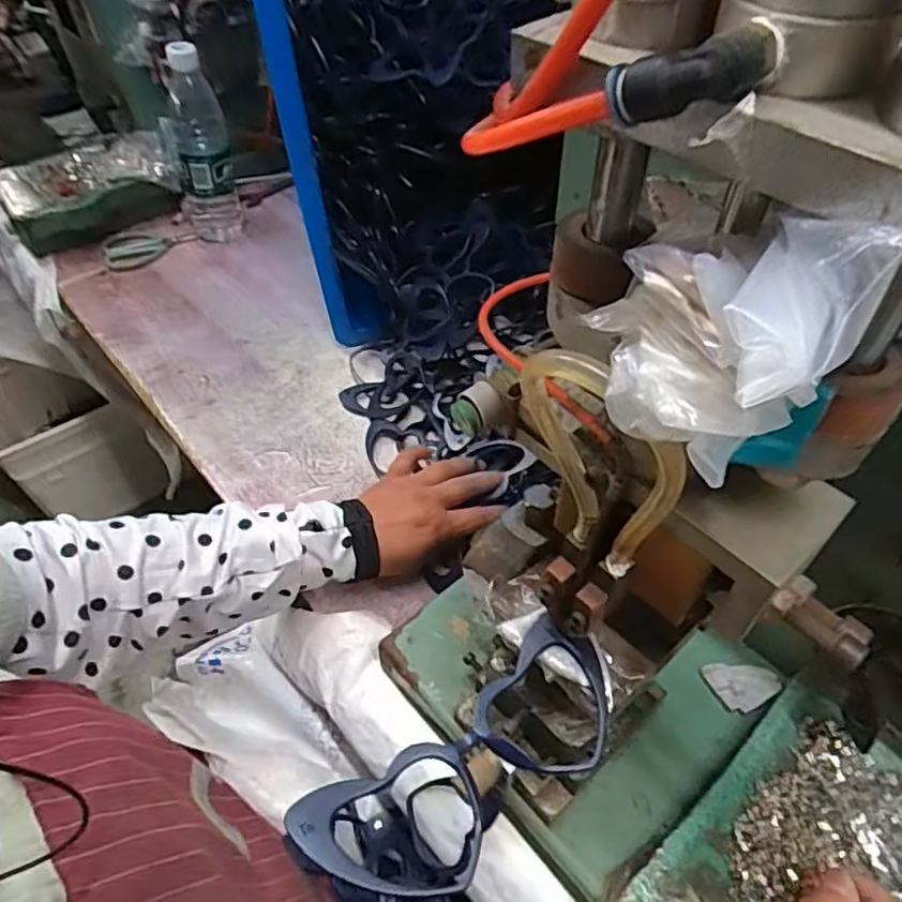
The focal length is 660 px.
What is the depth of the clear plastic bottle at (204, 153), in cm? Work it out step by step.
Edges: (180, 40), (219, 241)
Real size ≈ 24.8 cm
Size in the image = √((219 - 180)² + (241 - 40)²) = 205 px
Depth = focal length · real size / size in the image = 660 · 24.8 / 205 = 79.8 cm
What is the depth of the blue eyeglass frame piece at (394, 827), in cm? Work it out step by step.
Edges: (315, 869), (598, 649)
Real size ≈ 14.9 cm
Size in the image = √((598 - 315)² + (869 - 649)²) = 358 px
Depth = focal length · real size / size in the image = 660 · 14.9 / 358 = 27.5 cm
